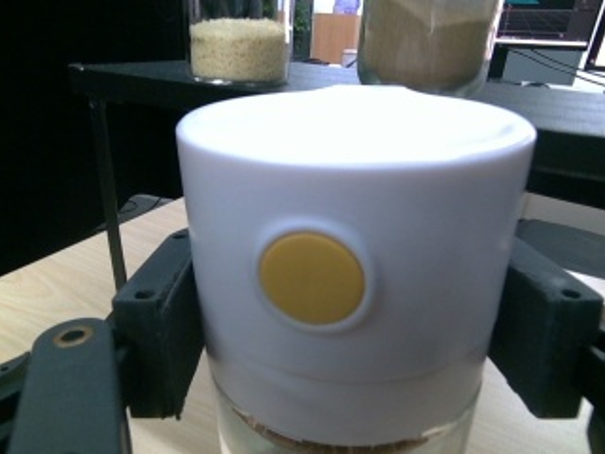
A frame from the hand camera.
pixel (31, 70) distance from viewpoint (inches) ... 45.4
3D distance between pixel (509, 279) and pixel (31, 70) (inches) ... 55.9
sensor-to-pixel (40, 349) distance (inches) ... 2.4
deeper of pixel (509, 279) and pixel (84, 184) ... pixel (84, 184)
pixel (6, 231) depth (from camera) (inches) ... 48.4
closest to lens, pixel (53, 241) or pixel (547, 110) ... pixel (547, 110)
